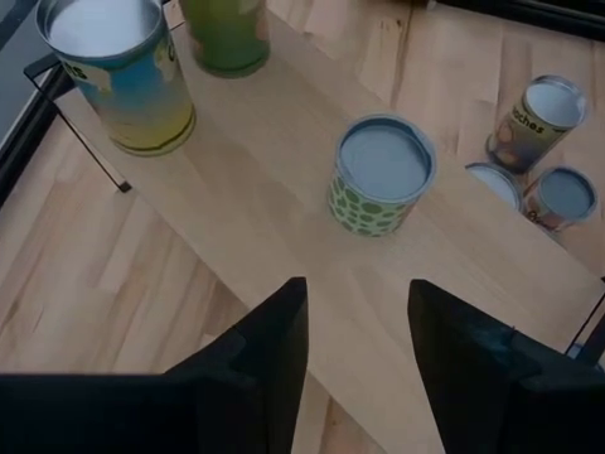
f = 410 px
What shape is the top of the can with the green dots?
Round, like a circle
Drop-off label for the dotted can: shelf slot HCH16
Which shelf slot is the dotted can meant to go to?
The dotted can should go to shelf slot HCH16.
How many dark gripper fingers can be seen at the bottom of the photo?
Two
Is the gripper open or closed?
It is open
which of the point at (381, 392) and the point at (248, 91) does the camera see from farther away
the point at (248, 91)
